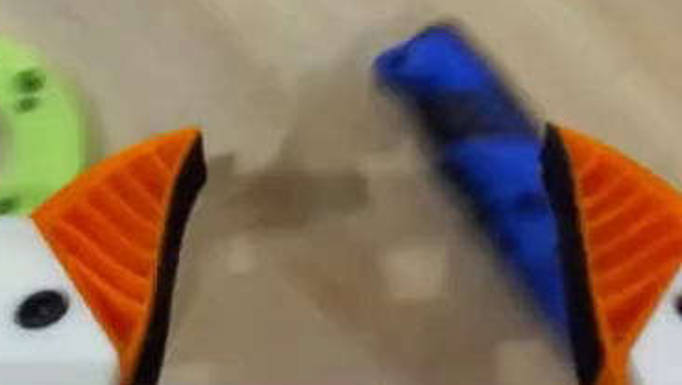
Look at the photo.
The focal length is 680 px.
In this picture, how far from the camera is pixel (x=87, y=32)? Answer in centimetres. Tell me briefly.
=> 29.7 centimeters.
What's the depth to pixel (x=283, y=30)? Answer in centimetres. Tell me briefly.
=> Around 31.8 centimeters.
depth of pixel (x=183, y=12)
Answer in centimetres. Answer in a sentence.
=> It's roughly 30.8 centimeters from the lens.
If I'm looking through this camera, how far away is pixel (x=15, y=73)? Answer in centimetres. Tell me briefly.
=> Somewhere near 27.3 centimeters.
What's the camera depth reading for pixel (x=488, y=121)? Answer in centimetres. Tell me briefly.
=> About 28.9 centimeters from the camera.
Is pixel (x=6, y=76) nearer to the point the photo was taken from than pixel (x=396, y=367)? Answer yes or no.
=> yes
